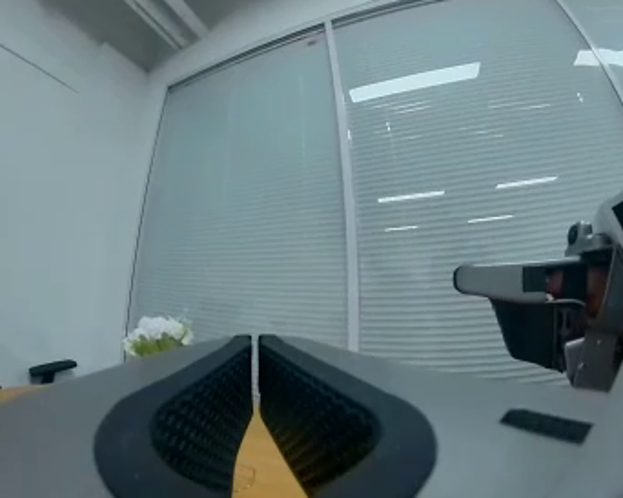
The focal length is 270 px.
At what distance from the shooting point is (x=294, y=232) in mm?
1017

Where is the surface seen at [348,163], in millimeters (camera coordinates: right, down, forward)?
(142, -308, 979)

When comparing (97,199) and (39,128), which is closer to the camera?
(39,128)

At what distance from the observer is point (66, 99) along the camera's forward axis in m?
0.995

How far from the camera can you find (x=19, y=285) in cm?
83.4

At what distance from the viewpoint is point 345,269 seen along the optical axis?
93.7 centimetres

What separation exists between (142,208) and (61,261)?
52.2cm

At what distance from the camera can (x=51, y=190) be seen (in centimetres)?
97.5

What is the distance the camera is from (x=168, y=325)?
21.31 inches

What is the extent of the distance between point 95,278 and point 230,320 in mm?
871

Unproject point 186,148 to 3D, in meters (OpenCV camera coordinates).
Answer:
(-0.652, -0.527, 1.282)

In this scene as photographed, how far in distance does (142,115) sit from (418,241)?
1.767 meters

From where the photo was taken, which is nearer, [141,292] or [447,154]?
[447,154]

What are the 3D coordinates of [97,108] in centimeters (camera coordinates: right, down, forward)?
(-126.6, -82.6, 118.9)

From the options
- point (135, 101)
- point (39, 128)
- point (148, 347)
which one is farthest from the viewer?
point (135, 101)

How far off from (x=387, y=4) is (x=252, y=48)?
29.16 inches

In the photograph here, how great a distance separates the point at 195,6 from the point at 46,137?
161.0 centimetres

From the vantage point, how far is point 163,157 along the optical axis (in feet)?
4.378

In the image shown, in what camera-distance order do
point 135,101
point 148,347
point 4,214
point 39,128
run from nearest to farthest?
1. point 148,347
2. point 4,214
3. point 39,128
4. point 135,101

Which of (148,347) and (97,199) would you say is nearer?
(148,347)

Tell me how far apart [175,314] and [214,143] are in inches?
33.29

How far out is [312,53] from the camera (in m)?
1.131

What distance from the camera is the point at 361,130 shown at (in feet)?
3.261
